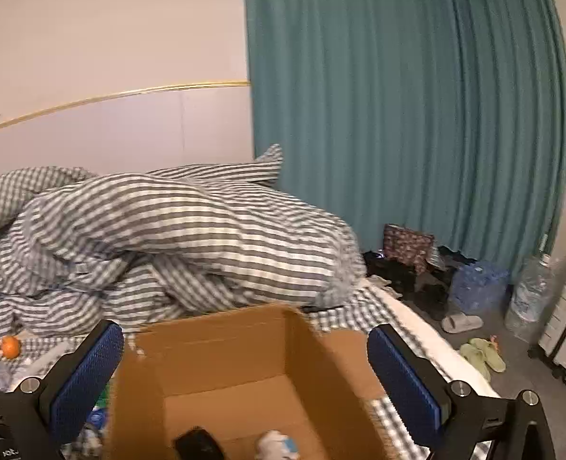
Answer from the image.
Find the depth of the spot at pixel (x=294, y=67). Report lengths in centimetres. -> 138.6
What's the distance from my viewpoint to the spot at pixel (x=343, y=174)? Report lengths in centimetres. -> 172.6
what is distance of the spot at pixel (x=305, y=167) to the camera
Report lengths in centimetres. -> 160.1
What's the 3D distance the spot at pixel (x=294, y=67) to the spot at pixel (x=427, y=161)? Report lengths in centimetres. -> 114.0
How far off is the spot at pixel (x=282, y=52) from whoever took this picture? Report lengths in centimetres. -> 132.7
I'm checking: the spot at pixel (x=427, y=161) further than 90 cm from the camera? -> yes
